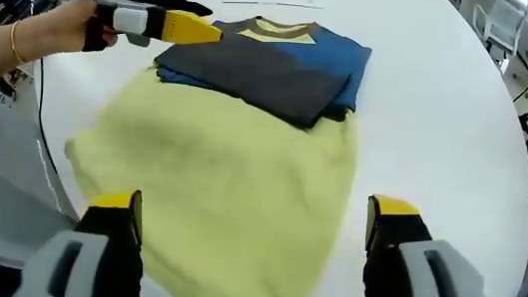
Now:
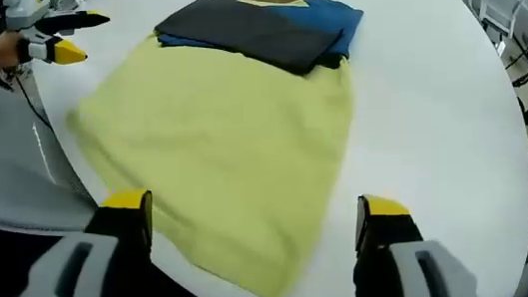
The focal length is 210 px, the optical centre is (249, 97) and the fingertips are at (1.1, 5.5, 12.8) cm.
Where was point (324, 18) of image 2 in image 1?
[331, 58]
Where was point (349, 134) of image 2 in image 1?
[351, 189]
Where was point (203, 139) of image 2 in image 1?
[200, 194]
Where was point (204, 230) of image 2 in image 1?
[199, 285]
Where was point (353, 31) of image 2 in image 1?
[361, 75]
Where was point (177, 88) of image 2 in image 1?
[174, 134]
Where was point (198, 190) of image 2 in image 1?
[194, 247]
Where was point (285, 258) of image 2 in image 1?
out of view
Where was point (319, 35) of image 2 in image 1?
[326, 81]
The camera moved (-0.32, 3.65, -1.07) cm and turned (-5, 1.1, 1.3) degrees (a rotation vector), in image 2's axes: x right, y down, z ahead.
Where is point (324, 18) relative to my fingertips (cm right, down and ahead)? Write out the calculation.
Same point in image 1: (331, 58)
Lens distortion: too large to triangulate
Estimated depth ≈ 27.8 cm
Right of the camera ≈ 11.0 cm
Down from the camera ≈ -11.5 cm
From the fingertips = (right, down, depth) - fingertips = (11.0, -11.5, 27.8) - (1.1, 5.5, 12.8) = (9.9, -17.0, 15.0) cm
Between the fingers? no
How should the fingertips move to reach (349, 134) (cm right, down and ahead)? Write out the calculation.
Same point in image 1: (351, 189)
Lens distortion: too large to triangulate
Estimated depth ≈ 16.8 cm
Right of the camera ≈ 8.8 cm
Down from the camera ≈ 3.2 cm
From the fingertips = (right, down, depth) - fingertips = (8.8, 3.2, 16.8) - (1.1, 5.5, 12.8) = (7.7, -2.3, 4.0) cm
Between the fingers? no
